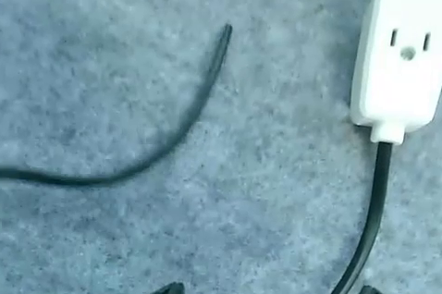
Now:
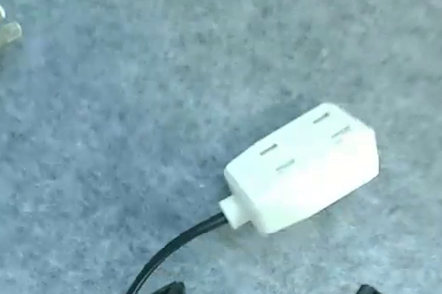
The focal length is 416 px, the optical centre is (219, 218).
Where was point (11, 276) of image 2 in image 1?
out of view
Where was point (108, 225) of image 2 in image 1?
[46, 55]
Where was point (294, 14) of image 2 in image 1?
out of view
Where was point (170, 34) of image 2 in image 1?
out of view
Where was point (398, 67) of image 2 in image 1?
out of view
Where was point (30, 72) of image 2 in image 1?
out of view
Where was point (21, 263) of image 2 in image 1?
out of view
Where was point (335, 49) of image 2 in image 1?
out of view
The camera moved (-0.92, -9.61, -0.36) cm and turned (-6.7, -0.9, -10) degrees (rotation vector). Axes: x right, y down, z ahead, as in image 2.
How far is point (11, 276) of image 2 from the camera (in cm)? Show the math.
In image 1: out of view, so can't triangulate
Depth by eye ~ 15.8 cm
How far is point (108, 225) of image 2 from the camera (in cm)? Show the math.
In image 1: (46, 55)
Lens distortion: small
Without the rotation = (46, 55) rotated by (6.7, 0.9, 10) degrees = (80, -32)
Disparity in y = -32 - 225 = -257 px
Pixels from centre = -32 - 218 = -250 px
Depth = (focal length * move down - pixels from centre * move ahead) / disparity = (416 * (-9.61) - (-250) * (-0.36)) / (-257) = (-3997.76 - 90) / (-257) = -4087.76 / (-257) = 15.9 cm
